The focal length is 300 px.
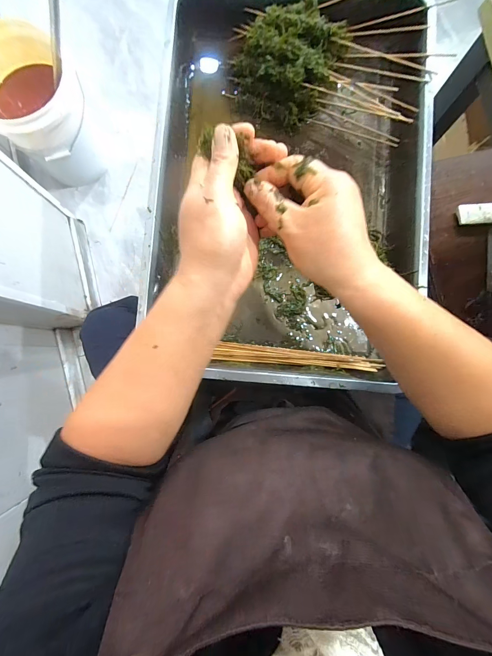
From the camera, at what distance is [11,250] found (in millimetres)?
690

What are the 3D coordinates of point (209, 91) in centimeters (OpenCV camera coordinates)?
(-5.9, -38.6, 51.2)

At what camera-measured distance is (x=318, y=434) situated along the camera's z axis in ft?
0.981

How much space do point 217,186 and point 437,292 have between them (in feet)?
2.331

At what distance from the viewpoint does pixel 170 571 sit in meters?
0.177

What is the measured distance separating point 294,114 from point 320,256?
0.359 m

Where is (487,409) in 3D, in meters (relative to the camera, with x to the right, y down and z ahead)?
(0.205, 0.070, 0.250)

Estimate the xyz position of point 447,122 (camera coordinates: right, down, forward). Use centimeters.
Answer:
(40.7, -41.0, 62.8)

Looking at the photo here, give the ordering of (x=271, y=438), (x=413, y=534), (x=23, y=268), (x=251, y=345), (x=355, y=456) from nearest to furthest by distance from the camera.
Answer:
(x=413, y=534), (x=355, y=456), (x=271, y=438), (x=251, y=345), (x=23, y=268)

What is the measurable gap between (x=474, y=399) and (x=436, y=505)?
0.097 meters

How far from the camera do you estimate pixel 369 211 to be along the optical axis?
49.7 centimetres

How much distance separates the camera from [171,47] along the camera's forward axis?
0.455 m

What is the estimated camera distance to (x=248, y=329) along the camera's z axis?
0.468m

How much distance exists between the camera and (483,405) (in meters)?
0.250

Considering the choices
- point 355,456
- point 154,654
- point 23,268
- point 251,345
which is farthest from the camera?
point 23,268

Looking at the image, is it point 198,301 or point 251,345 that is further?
point 251,345

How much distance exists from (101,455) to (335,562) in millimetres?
196

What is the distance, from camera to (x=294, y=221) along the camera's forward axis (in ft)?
0.826

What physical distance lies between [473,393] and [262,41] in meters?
0.533

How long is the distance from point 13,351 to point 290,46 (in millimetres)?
902

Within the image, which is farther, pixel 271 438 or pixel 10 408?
pixel 10 408

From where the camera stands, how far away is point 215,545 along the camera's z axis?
20.0cm

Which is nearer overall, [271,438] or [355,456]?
[355,456]
